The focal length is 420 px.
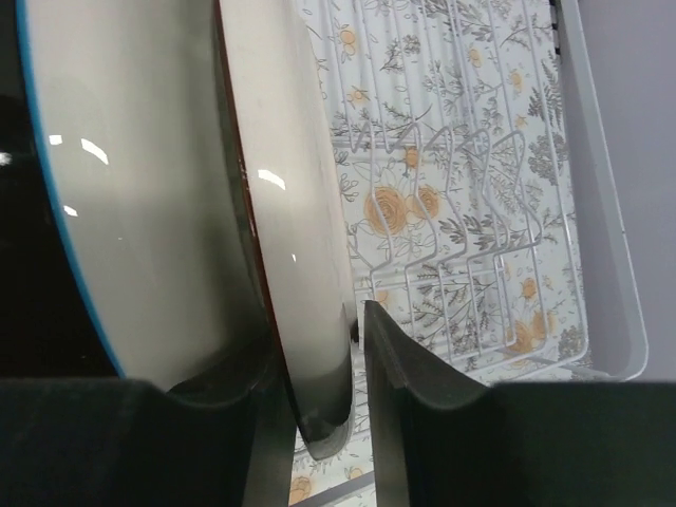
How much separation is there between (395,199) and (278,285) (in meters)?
0.249

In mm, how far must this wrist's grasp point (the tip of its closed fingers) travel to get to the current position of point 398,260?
187

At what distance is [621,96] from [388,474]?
0.512 m

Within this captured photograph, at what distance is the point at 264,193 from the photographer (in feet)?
0.307

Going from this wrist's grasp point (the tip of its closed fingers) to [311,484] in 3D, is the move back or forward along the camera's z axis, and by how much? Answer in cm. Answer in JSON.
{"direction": "forward", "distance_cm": 12.9}

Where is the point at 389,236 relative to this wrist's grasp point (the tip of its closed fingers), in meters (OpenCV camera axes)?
(0.041, -0.036, 0.177)

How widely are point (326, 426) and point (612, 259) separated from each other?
0.457 metres

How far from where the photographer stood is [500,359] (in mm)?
371

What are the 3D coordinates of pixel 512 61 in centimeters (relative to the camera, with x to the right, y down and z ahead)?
(17.7, -19.9, 41.6)

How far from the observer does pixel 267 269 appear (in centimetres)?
9.5

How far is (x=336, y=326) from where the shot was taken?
10.3 cm

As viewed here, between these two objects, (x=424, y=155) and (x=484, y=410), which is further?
(x=424, y=155)

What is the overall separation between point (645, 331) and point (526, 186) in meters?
0.197

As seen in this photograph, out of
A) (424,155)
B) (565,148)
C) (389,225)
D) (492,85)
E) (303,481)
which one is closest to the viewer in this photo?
(303,481)

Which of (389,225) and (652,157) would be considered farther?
(652,157)

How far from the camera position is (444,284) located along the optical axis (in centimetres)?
34.8

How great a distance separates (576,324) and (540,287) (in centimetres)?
6.7

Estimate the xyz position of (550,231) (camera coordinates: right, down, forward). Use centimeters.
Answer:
(21.6, -2.7, 42.0)

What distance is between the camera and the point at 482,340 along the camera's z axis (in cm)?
36.4

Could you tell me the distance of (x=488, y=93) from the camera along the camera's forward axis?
1.294 feet

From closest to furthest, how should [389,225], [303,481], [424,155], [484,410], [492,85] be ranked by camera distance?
[484,410], [303,481], [389,225], [424,155], [492,85]

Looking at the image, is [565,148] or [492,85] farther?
[565,148]

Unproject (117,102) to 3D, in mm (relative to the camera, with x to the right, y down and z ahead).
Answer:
(-50, -35, 92)

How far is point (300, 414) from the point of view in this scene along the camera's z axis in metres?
0.105

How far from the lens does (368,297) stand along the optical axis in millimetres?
311

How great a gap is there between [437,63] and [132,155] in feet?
1.110

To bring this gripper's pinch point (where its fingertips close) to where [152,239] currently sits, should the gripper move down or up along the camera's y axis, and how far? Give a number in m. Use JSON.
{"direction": "up", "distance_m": 0.024}
